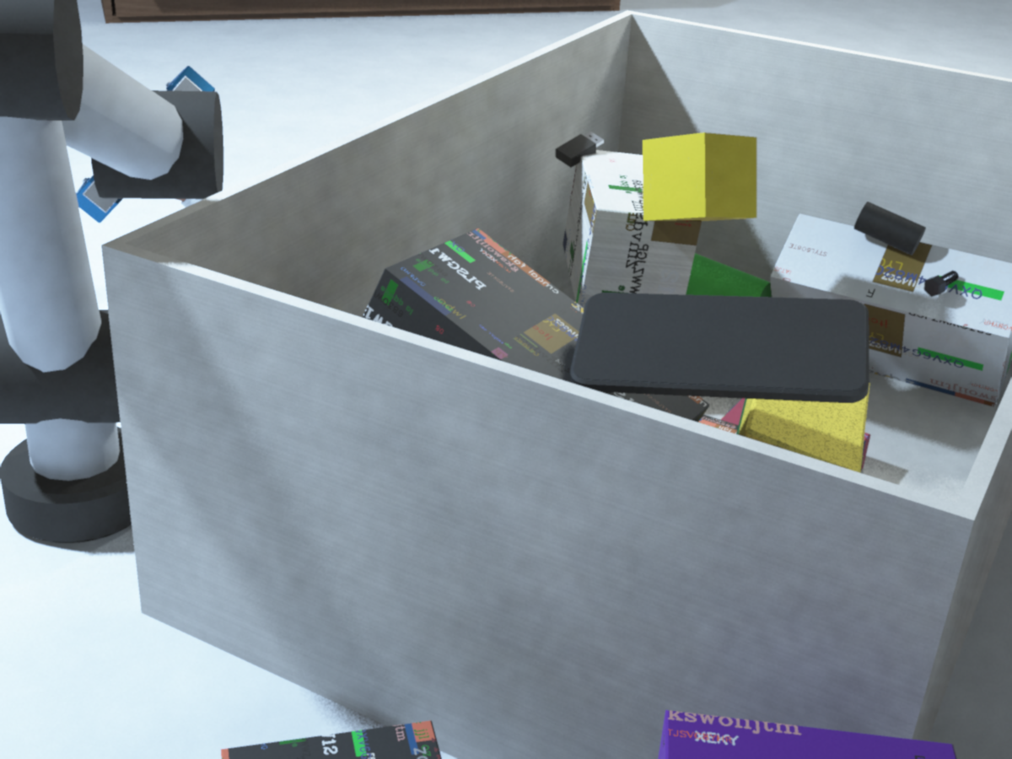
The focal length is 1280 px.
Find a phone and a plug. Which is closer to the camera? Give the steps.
Phone: pixel (724, 347), depth ≈ 64.9 cm
Plug: pixel (578, 148), depth ≈ 92.9 cm
Depths: 64.9 < 92.9
Answer: phone
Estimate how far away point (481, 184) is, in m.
0.903
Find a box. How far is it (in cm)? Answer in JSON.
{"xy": [621, 234], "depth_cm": 84.5}
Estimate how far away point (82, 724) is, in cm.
63.2
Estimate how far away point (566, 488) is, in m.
0.521
